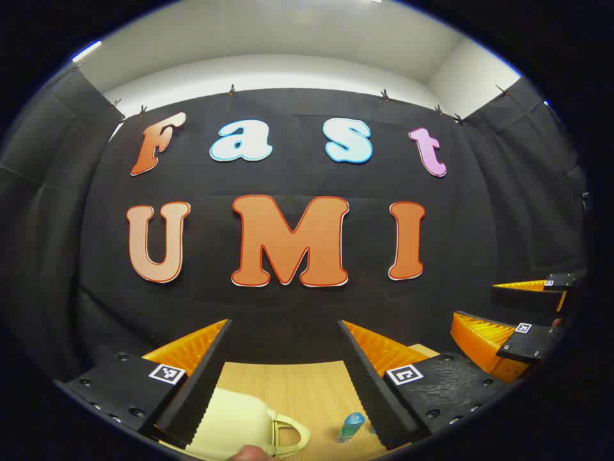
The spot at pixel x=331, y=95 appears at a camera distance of 24.5 inches.
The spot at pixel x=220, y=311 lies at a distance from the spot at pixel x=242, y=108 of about 30.5 inches.
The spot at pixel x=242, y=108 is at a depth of 22.3 inches.
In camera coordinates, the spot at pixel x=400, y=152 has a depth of 25.0 inches.
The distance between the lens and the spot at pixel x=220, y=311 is 20.8 inches.
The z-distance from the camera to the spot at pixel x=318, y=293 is 22.6 inches.
